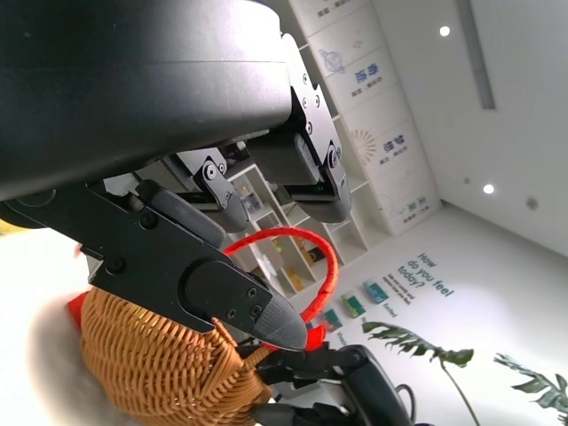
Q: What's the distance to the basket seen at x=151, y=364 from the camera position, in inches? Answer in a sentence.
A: In this image, the depth of the basket seen at x=151, y=364 is roughly 9.4 inches.
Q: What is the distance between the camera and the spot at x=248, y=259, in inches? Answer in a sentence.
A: The spot at x=248, y=259 lies at roughly 131.9 inches from the camera.
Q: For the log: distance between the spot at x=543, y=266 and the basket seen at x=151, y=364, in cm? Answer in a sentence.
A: Taking depth into account, the spot at x=543, y=266 and the basket seen at x=151, y=364 are 348.9 centimetres apart.
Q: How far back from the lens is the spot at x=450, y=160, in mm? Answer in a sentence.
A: The distance from the camera to the spot at x=450, y=160 is 3537 millimetres.
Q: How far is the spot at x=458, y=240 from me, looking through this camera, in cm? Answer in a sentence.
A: The spot at x=458, y=240 lies at roughly 357.5 centimetres from the camera.
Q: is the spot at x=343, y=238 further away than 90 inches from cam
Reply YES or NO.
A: YES
